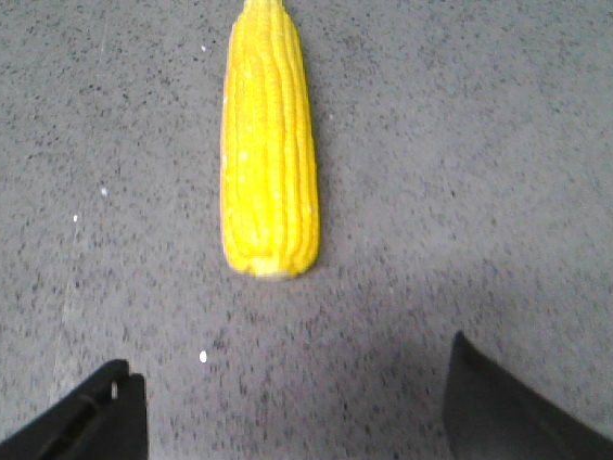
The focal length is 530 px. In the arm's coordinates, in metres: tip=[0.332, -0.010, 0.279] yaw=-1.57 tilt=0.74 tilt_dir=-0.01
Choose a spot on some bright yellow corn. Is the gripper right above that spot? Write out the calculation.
Bright yellow corn: pixel (269, 201)
Spot straight below the gripper: (295, 433)
Error right in the picture ≈ -0.010 m
Error up in the picture ≈ 0.104 m
Picture right, in the arm's axes = (cos(yaw), sin(yaw)) = (cos(-1.57), sin(-1.57)) = (0.001, -1.000)
Picture up, in the arm's axes = (-sin(yaw), cos(yaw)) = (1.000, 0.001)
Move = error right × picture right + error up × picture up = -0.010 × (0.001, -1.000) + 0.104 × (1.000, 0.001) = (0.104, 0.010) m
Goal = tip + move = (0.332, -0.010) + (0.104, 0.010) = (0.436, 0.000) m
Length of the move = √(0.104² + 0.010²) = 0.104 m
Lined up (within 0.02 m)? 0.104 ≥ 0.02, so no
